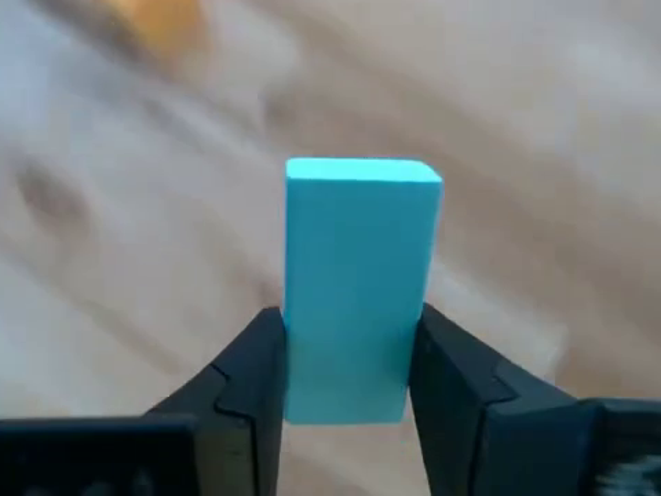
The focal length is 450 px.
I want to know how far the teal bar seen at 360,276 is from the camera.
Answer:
89 millimeters
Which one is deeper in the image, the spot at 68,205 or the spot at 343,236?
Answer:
The spot at 68,205
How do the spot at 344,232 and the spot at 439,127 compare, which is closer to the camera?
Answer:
The spot at 344,232
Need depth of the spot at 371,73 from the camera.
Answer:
179 millimeters
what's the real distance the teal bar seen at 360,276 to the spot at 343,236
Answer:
9 millimeters
